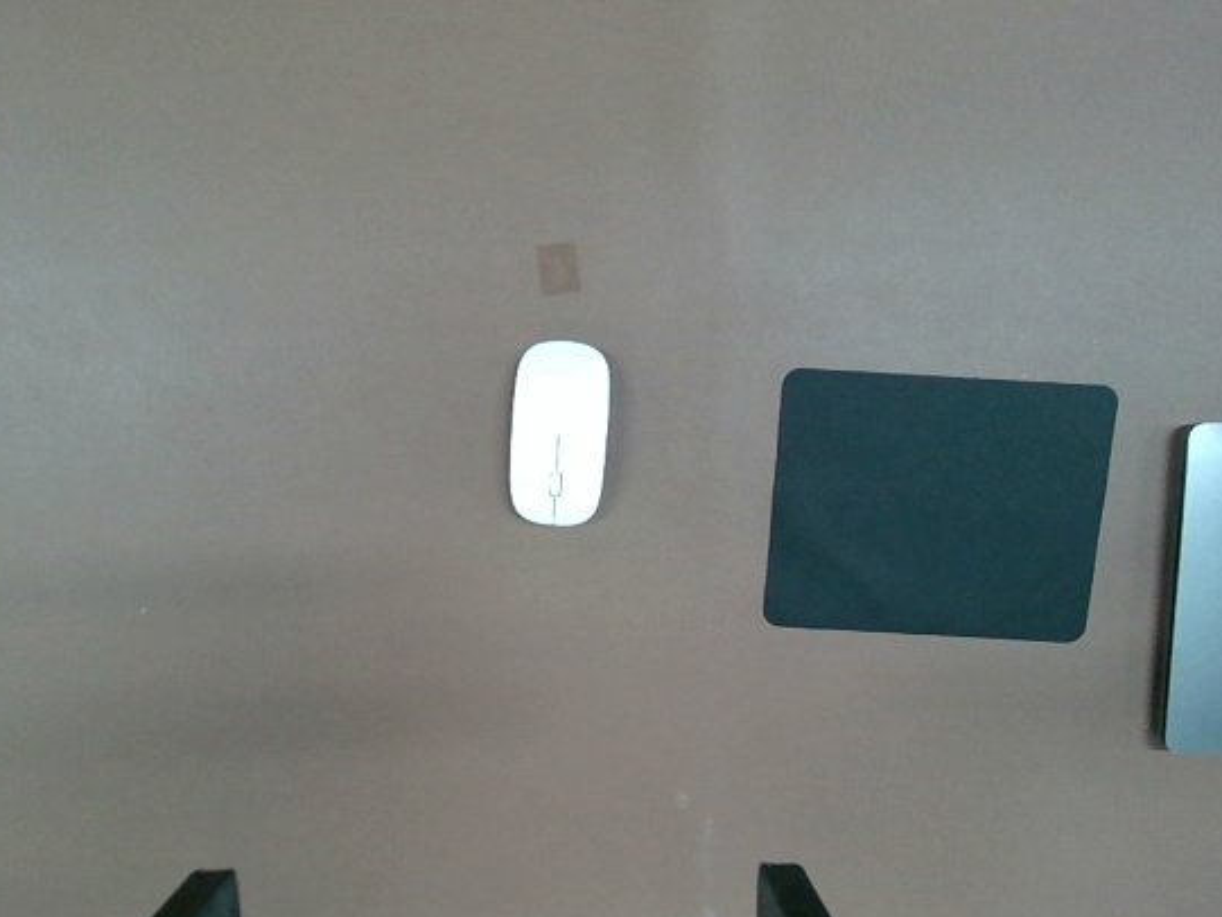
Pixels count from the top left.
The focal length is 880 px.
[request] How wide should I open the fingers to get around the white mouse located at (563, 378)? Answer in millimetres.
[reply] 57 mm
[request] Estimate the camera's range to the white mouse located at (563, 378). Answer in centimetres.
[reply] 52.8 cm
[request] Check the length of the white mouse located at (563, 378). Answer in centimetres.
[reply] 11.1 cm
